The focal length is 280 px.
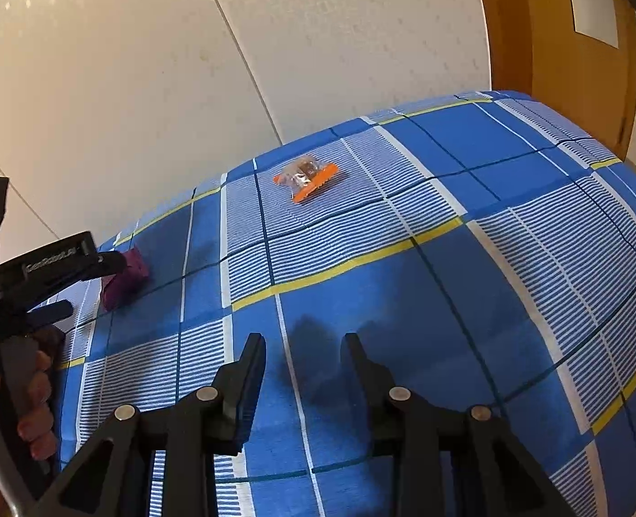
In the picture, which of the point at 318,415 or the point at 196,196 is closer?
the point at 318,415

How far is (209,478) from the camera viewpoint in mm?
45

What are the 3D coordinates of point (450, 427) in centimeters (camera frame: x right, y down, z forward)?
(4.0, 4.9, 6.5)

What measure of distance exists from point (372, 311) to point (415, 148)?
0.529 ft

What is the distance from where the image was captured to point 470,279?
0.145 meters

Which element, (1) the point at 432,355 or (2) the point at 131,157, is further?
(2) the point at 131,157

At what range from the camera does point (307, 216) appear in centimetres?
21.5

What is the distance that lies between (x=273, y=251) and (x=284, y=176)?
0.076 m

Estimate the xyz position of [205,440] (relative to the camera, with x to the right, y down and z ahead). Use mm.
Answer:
(-29, 48, 58)

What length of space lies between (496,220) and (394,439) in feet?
0.528

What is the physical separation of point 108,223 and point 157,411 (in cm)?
38.8

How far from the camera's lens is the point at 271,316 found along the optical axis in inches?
6.59

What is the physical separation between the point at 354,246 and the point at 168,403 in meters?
0.162

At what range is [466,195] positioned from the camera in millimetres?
183

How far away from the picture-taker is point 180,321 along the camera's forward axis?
18.5 centimetres

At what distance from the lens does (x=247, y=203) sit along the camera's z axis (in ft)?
0.817

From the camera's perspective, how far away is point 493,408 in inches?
3.90

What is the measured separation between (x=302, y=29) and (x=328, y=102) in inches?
4.06

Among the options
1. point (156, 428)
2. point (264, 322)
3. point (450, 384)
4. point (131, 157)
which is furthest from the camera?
point (131, 157)

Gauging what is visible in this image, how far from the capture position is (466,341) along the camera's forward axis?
12.5 centimetres

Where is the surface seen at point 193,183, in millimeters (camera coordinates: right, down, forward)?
(-166, -102, 339)

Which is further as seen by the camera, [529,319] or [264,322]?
[264,322]

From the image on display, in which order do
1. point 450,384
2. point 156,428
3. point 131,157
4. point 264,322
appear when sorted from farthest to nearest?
point 131,157
point 264,322
point 450,384
point 156,428
